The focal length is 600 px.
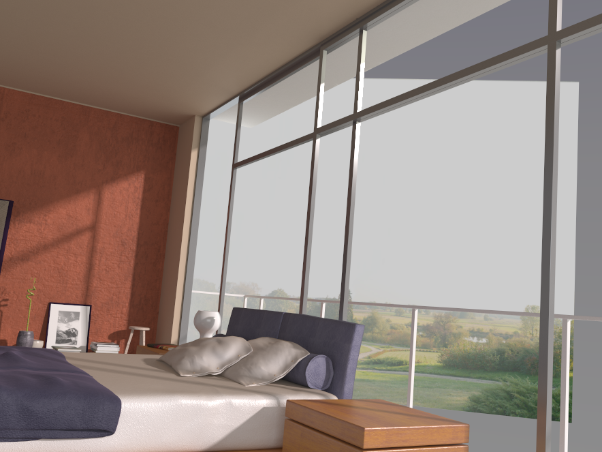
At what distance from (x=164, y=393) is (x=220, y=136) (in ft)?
75.9

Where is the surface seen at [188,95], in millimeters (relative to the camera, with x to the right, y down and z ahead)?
(-1222, -1411, 6544)

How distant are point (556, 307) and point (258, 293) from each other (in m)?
11.2

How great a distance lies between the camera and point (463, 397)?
73.0 feet

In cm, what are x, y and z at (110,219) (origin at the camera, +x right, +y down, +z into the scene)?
(-227, -7, 719)

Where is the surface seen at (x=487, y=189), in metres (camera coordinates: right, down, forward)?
(7.17, -1.41, 23.19)

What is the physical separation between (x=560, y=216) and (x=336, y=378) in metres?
21.5

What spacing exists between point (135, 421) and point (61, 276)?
473 centimetres

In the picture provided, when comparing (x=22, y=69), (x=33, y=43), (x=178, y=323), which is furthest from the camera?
(x=178, y=323)

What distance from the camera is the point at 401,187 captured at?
2372 cm

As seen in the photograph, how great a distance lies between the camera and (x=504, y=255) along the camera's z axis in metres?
22.7

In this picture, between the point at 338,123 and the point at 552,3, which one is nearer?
the point at 552,3

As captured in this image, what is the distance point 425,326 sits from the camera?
74.9 feet

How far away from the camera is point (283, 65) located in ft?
18.0

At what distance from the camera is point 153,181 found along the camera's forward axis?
7.49 meters

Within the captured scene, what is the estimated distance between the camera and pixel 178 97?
661cm

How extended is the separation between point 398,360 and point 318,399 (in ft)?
67.2

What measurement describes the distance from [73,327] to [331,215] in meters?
17.7

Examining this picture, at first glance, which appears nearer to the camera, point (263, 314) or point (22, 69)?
point (263, 314)

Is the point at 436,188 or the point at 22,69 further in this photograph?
the point at 436,188

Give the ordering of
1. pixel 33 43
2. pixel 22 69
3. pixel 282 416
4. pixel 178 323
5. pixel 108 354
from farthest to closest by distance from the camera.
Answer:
pixel 178 323, pixel 22 69, pixel 33 43, pixel 108 354, pixel 282 416

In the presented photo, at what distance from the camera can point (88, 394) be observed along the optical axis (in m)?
2.52

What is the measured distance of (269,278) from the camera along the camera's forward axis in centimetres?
2405
